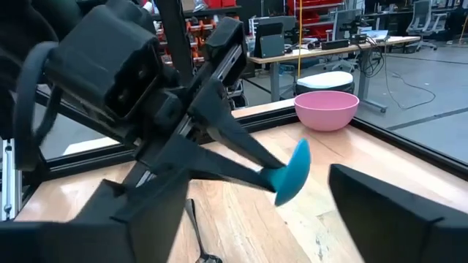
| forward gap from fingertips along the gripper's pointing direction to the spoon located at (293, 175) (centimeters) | 1.4 |
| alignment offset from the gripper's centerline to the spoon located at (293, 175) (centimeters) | right 2.1, down 1.0 |
